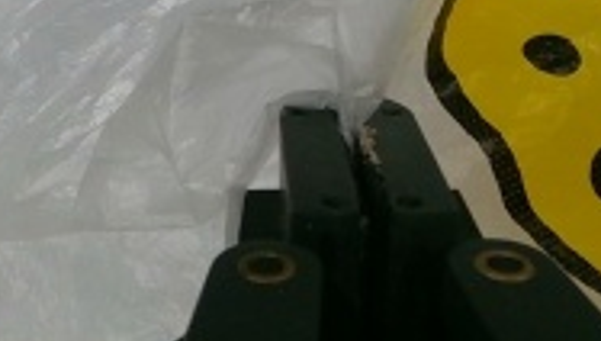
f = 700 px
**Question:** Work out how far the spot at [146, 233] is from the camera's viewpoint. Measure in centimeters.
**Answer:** around 21.2 cm

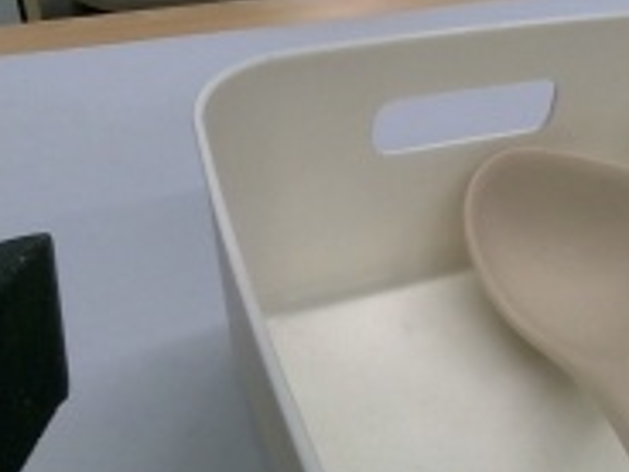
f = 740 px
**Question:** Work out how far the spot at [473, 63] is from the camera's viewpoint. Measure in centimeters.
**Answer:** around 24.0 cm

